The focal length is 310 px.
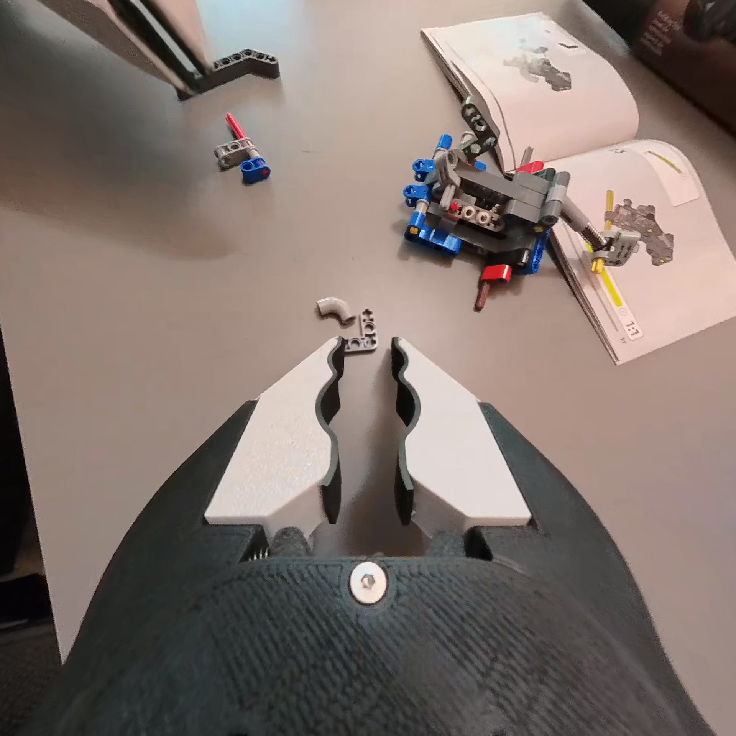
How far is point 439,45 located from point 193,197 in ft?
0.67

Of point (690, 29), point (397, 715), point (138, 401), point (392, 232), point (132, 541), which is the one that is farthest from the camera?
point (690, 29)

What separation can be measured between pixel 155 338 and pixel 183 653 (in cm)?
14.6

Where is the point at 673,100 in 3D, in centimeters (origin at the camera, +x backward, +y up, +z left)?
(-22.8, 19.7, -22.6)

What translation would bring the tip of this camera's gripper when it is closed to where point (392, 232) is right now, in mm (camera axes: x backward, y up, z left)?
(-27, 65, -14)

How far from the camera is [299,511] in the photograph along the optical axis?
0.07 meters

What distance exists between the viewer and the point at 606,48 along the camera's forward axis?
0.24 metres

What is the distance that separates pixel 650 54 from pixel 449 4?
0.507 ft

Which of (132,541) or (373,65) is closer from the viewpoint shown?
(132,541)

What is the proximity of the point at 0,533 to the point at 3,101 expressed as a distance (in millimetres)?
242

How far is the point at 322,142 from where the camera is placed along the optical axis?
7.60 inches

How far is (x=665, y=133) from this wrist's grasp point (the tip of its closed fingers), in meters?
0.27

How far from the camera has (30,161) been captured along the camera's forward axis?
0.567 feet

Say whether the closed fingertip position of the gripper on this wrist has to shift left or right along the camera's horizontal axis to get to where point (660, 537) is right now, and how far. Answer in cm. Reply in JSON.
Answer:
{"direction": "right", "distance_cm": 13.8}

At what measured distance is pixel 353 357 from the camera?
6.24 inches

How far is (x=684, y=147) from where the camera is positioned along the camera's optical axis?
0.22 meters

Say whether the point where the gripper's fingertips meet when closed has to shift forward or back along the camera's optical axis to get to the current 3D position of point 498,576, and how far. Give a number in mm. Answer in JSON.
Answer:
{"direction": "back", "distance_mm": 102}

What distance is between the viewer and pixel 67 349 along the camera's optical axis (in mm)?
148

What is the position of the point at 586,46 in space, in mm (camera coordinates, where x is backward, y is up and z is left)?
(-237, 247, -168)

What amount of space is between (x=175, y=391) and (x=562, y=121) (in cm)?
28.0

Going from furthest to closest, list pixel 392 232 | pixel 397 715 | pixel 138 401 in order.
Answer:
1. pixel 392 232
2. pixel 138 401
3. pixel 397 715

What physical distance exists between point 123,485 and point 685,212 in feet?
1.11

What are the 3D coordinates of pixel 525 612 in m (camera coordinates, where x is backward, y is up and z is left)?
(-0.047, -0.037, -0.024)

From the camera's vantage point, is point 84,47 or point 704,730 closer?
point 704,730

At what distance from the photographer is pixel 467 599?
0.157ft

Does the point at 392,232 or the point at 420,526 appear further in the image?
the point at 392,232

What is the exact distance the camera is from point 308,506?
69 millimetres
